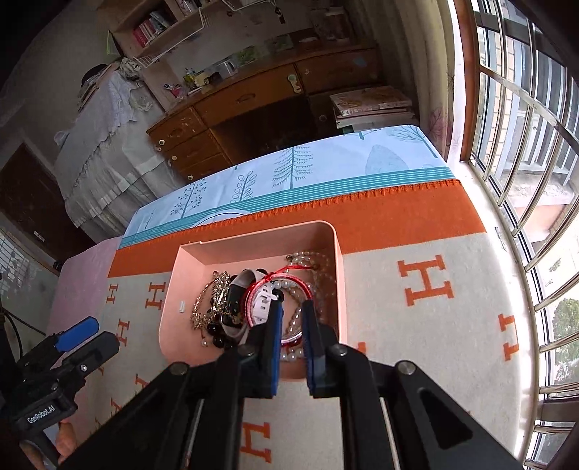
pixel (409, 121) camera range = 54.1 centimetres.
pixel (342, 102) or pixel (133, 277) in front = Pixel (133, 277).
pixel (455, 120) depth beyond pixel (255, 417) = 19.2 centimetres.
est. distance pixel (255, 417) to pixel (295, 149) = 36.8 centimetres.
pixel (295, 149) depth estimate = 34.0 centimetres.
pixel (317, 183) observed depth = 28.0 centimetres.
